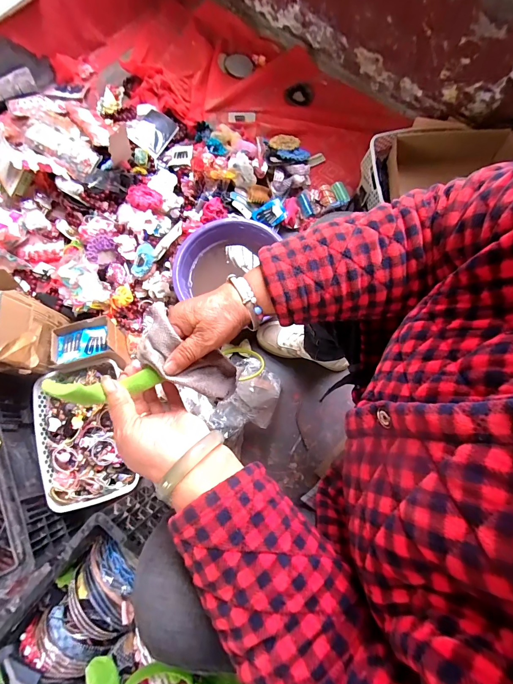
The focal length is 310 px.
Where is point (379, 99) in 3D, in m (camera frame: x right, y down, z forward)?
(0.409, -0.809, 1.048)

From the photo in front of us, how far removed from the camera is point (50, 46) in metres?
1.066

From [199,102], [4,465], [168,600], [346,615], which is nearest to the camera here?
[346,615]

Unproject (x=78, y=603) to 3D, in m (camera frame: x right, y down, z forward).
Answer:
(-0.307, 0.451, 0.543)

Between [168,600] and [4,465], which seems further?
[4,465]

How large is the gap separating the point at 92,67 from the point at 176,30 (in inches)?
13.07

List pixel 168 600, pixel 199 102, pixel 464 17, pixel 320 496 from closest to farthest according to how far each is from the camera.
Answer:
1. pixel 168 600
2. pixel 320 496
3. pixel 464 17
4. pixel 199 102

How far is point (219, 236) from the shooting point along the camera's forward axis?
82.6 centimetres

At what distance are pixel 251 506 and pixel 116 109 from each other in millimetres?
1306

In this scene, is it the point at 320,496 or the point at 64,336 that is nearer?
the point at 320,496

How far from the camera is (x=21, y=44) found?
99.3 cm

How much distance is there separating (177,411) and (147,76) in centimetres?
121.4

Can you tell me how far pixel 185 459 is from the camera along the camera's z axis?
0.883 feet

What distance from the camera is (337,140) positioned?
96.1 cm

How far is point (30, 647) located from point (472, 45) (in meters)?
1.557

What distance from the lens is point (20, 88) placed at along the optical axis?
1038 mm

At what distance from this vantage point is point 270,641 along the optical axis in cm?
22.2

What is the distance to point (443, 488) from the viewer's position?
175 millimetres

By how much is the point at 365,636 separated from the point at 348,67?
141.0cm

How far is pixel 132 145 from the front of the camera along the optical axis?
948 mm

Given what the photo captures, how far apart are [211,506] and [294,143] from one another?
1047 mm

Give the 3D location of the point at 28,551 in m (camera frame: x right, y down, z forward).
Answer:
(-0.401, 0.367, 0.552)

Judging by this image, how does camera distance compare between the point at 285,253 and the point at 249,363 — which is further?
the point at 249,363
